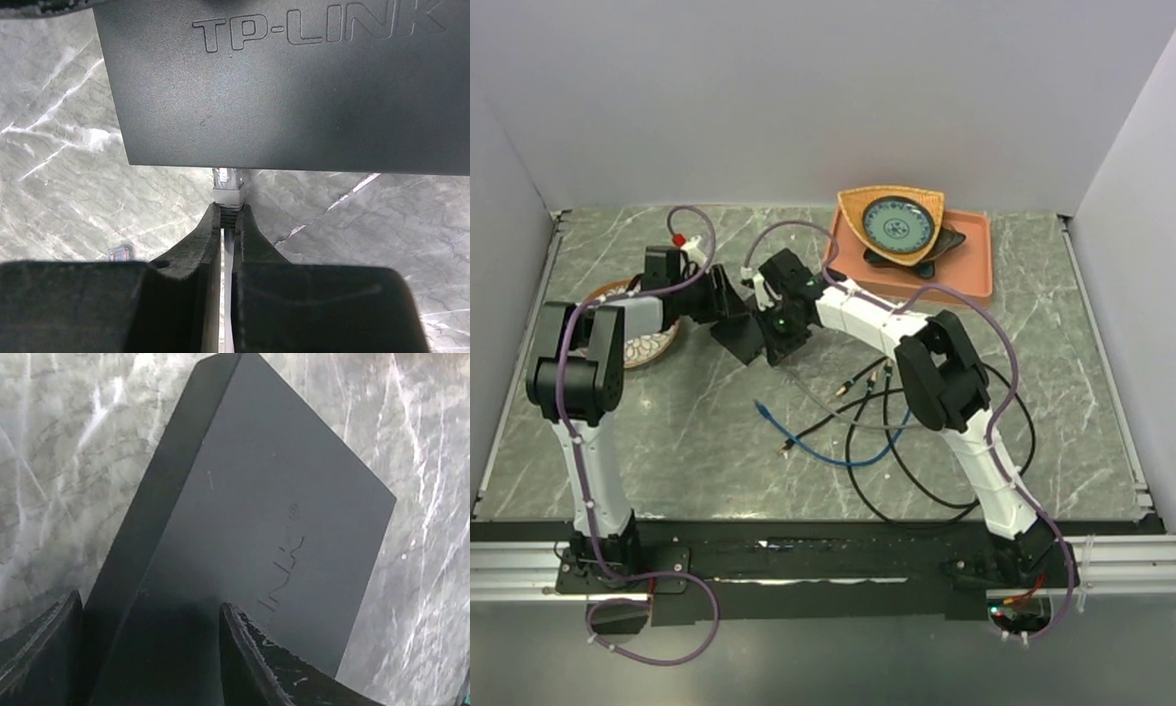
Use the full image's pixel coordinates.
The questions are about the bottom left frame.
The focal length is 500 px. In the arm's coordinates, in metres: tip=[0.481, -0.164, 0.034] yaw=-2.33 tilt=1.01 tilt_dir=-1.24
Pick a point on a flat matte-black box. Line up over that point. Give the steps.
Flat matte-black box: pixel (276, 537)
Spot straight below the gripper: (153, 613)
Error right in the picture ≈ 0.044 m
Error up in the picture ≈ 0.024 m
Picture right, in the arm's axes = (cos(yaw), sin(yaw)) = (cos(-2.33), sin(-2.33)) = (-0.688, -0.725)
Picture up, in the arm's axes = (-sin(yaw), cos(yaw)) = (0.725, -0.688)
Move = error right · picture right + error up · picture up = 0.044 · (-0.688, -0.725) + 0.024 · (0.725, -0.688) = (-0.013, -0.048) m
Target = tip + move = (0.481, -0.164) + (-0.013, -0.048) = (0.468, -0.212) m
Length of the move = √((-0.013)² + (-0.048)²) = 0.050 m
Lined up before moving (within 0.02 m)? 0.050 ≥ 0.02, so no
